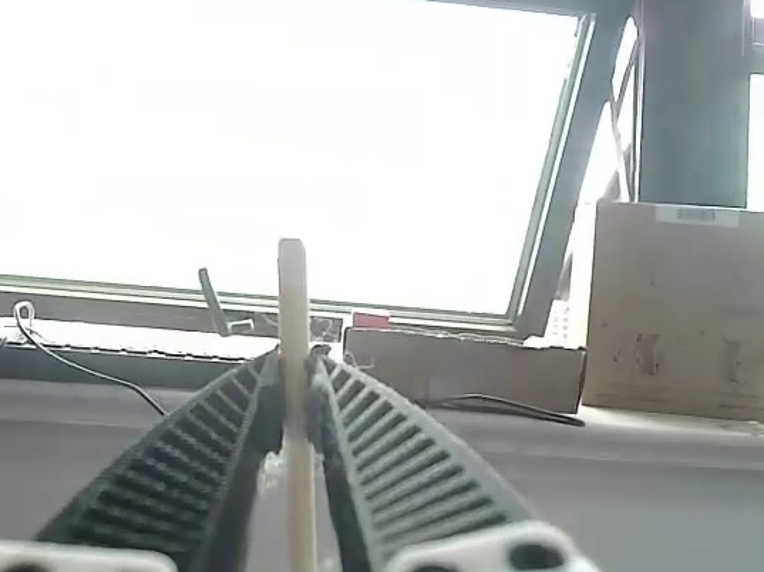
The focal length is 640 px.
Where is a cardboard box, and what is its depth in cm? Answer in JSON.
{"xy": [686, 313], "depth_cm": 56.4}
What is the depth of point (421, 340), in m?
0.487
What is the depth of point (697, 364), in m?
0.561
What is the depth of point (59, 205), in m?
0.856
